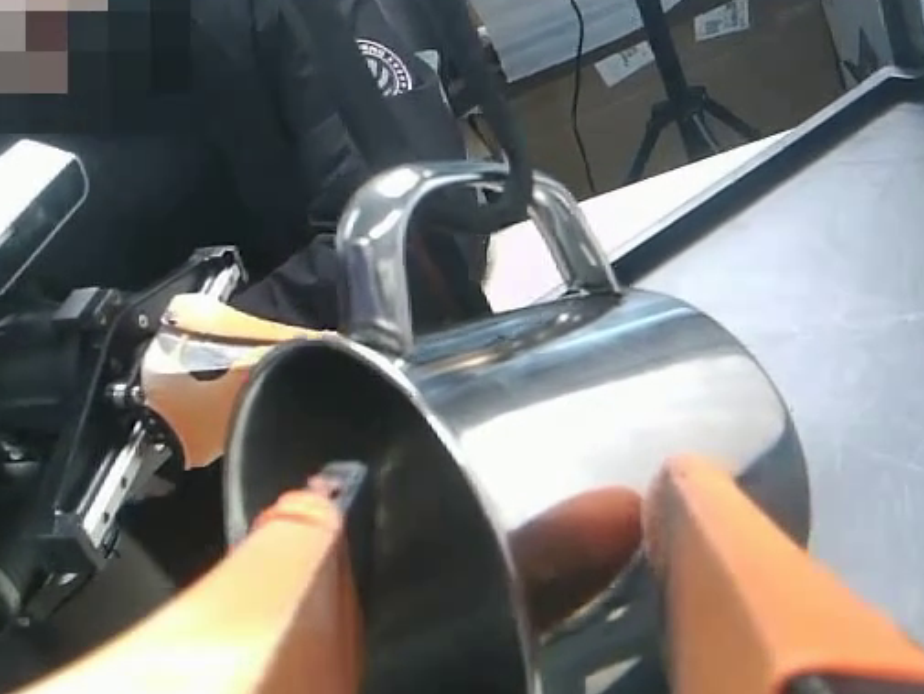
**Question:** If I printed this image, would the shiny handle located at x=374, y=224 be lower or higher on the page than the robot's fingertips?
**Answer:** Higher

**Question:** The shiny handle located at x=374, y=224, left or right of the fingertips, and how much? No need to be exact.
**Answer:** Left 2cm

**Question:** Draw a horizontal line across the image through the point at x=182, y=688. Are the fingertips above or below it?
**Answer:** Above

